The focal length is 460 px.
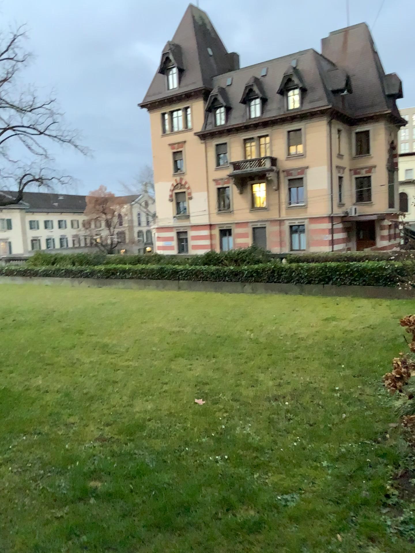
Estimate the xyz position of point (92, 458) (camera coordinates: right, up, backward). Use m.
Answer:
(-0.79, -1.30, -3.20)

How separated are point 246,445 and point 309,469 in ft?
1.76

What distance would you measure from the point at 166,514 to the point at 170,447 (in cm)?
79

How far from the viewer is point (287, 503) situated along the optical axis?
2.50 m

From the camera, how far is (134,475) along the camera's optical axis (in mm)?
2930

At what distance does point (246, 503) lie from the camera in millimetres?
2539

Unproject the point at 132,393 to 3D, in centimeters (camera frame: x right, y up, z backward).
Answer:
(-72, -119, -445)

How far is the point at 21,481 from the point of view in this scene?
295 cm

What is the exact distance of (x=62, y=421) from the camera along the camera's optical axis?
12.8ft

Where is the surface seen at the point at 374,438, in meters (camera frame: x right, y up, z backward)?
(1.15, -1.16, -3.17)

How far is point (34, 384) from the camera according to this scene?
4871 mm

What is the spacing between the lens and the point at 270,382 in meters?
4.49

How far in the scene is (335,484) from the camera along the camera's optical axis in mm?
2648

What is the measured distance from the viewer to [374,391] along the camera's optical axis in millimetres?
4043
